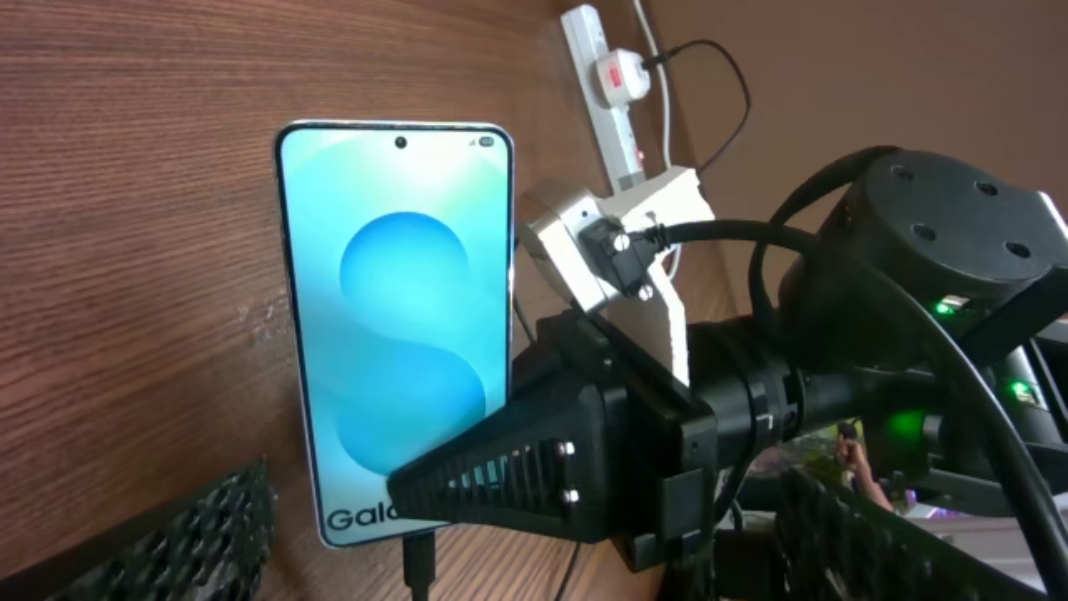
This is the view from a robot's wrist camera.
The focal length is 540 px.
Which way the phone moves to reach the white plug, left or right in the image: right.
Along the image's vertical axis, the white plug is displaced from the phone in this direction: up.
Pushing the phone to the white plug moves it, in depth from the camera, farther
